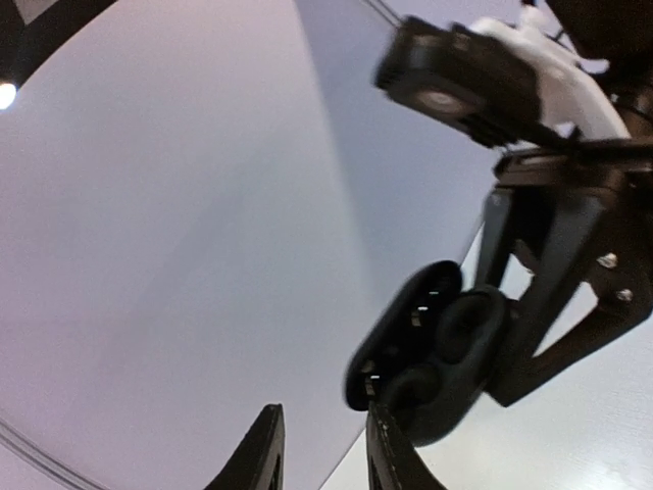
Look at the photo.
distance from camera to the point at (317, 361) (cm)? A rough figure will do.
Approximately 63 centimeters.
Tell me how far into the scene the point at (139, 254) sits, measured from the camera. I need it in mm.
The camera is 506 millimeters from the point at (139, 254).
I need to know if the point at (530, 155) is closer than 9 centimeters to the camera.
No
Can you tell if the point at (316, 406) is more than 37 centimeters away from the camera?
Yes
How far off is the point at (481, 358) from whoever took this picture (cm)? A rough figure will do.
Roughly 10 centimeters.
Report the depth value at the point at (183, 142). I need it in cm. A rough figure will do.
Depth: 54 centimeters.
